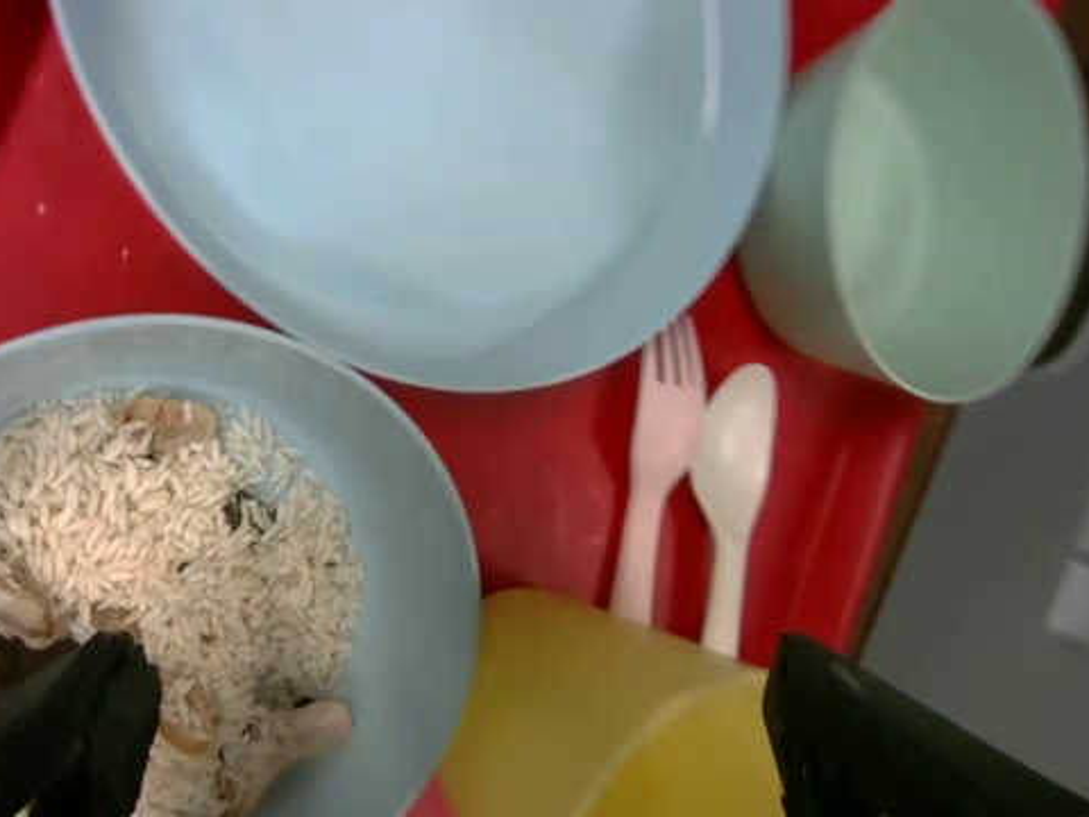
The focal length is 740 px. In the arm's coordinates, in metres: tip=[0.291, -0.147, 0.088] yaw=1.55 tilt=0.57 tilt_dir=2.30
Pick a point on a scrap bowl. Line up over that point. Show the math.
Scrap bowl: at (389, 486)
Spot straight below the gripper: (296, 521)
Error right in the picture ≈ 0.018 m
Error up in the picture ≈ 0.009 m
Picture right, in the arm's axes = (cos(yaw), sin(yaw)) = (cos(1.55), sin(1.55)) = (0.021, 1.000)
Picture up, in the arm's axes = (-sin(yaw), cos(yaw)) = (-1.000, 0.021)
Move = error right × picture right + error up × picture up = 0.018 × (0.021, 1.000) + 0.009 × (-1.000, 0.021) = (-0.009, 0.018) m
New position = tip + move = (0.291, -0.147) + (-0.009, 0.018) = (0.282, -0.129) m
Length of the move = √((-0.009)² + 0.018²) = 0.02012 m
Lined up before moving (within 0.02 m)? 0.02012 ≥ 0.02, so no
